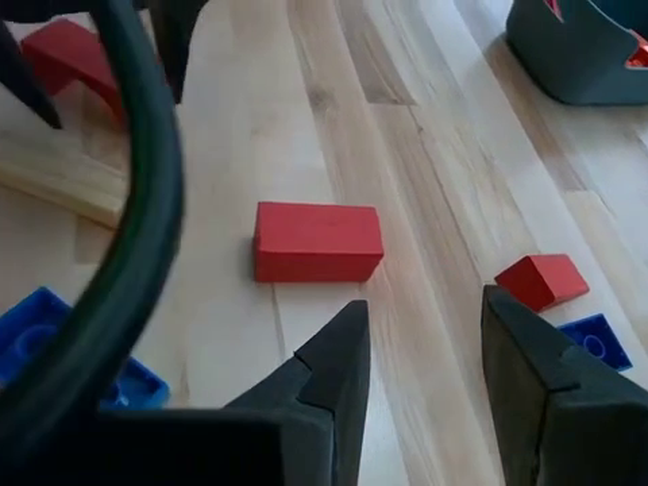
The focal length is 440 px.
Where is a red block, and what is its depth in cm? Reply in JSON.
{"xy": [319, 240], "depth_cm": 20.8}
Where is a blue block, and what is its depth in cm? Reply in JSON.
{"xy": [3, 346], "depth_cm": 15.9}
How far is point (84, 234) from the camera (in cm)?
20.7
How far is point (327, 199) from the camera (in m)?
0.261
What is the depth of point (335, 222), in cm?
21.7
